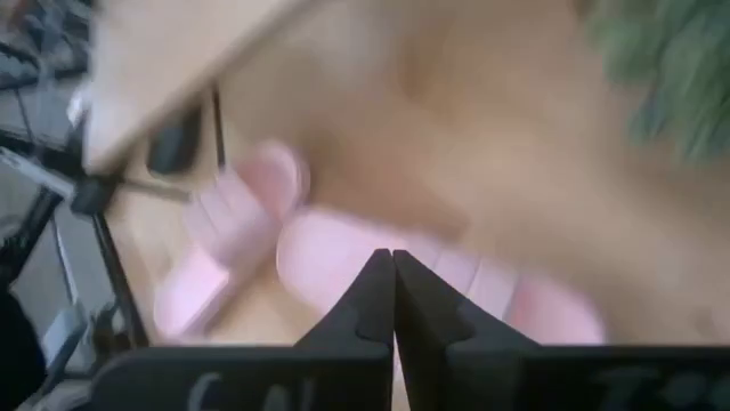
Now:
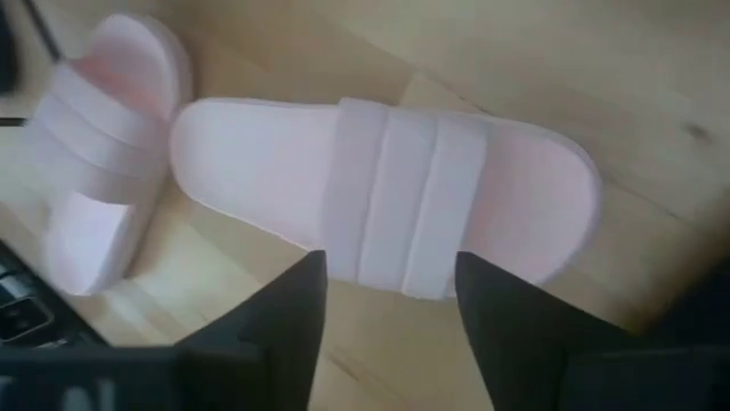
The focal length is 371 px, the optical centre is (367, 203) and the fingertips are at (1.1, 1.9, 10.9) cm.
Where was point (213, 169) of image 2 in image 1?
[304, 262]
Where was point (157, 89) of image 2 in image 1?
[284, 197]
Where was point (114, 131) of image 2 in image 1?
[246, 218]
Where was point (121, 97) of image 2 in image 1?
[258, 198]
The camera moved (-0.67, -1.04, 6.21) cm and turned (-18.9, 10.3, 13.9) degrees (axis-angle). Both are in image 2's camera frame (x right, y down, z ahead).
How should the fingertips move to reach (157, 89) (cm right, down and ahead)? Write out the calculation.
In image 1: (284, 197)
Lens distortion: small
Without the rotation = (284, 197) rotated by (18.9, -10.3, -13.9) degrees = (189, 98)
Disparity in x = 189 - 157 = 32 px
Pixels from centre = 189 - 367 = -178 px
Depth = (focal length * move right - pixels from centre * move ahead) / disparity = (371 * (-0.67) - (-178) * 6.21) / 32 = (-248.57 - (-1105.38)) / 32 = 856.81 / 32 = 26.8 cm
Right of the camera ~ -15.3 cm
Down from the camera ~ -8.4 cm
From the fingertips = (right, down, depth) - fingertips = (-15.3, -8.4, 26.8) - (1.1, 1.9, 10.9) = (-16.4, -10.3, 15.9) cm
If I closed now, would that point be between the fingertips? no
